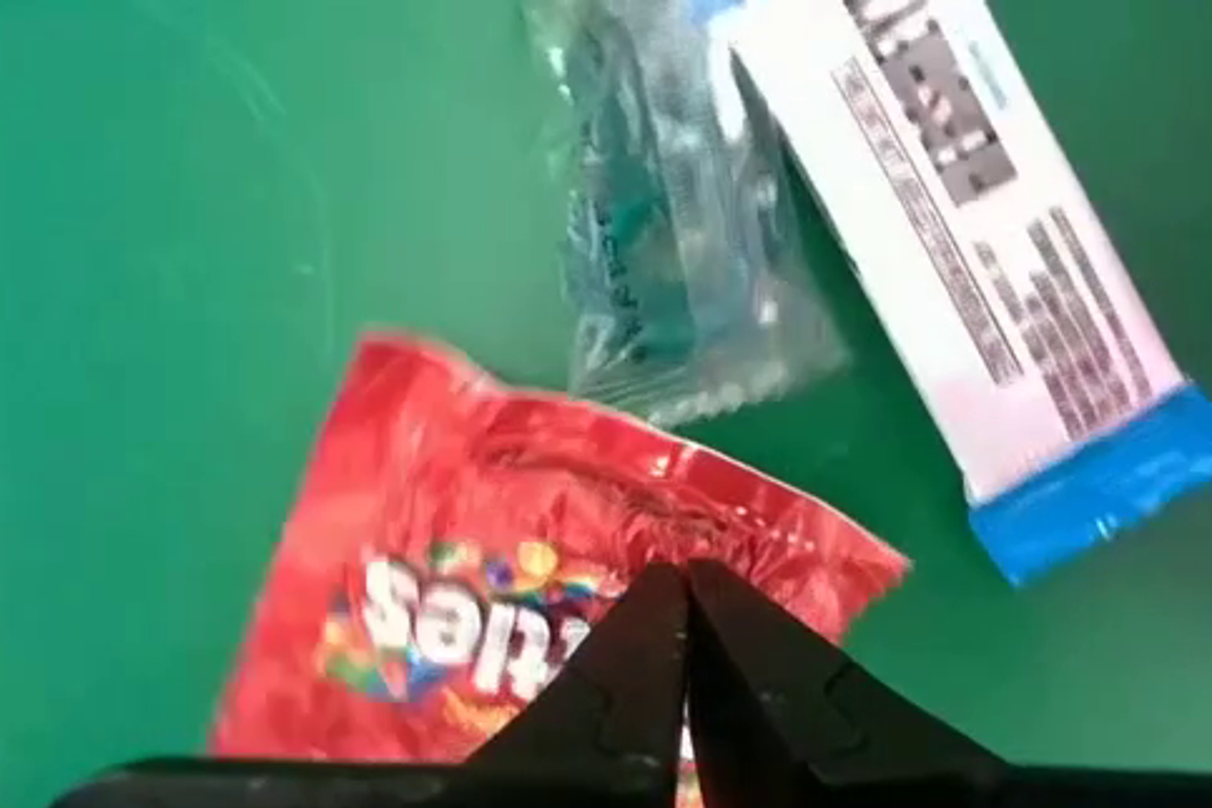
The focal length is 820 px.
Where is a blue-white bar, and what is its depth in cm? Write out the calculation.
Location: (972, 227)
Opposite edges: (871, 301), (1075, 178)
Span in the image = sqrt((1075 - 871)^2 + (301 - 178)^2) = 238 px
True span: about 2.9 cm
Depth = focal length * true span / span in the image = 820 * 2.9 / 238 = 10.0 cm
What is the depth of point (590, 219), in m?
0.113
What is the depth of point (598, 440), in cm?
10.8
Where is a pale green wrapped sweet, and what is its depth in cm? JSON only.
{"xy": [668, 239], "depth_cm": 10.8}
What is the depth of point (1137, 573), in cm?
11.8
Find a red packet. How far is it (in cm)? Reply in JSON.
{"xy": [442, 603], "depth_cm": 11.5}
